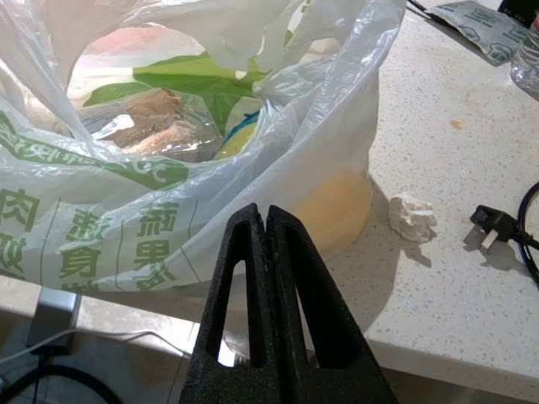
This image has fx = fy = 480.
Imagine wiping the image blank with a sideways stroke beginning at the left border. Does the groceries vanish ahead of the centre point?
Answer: Yes.
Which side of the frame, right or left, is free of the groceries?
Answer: Right.
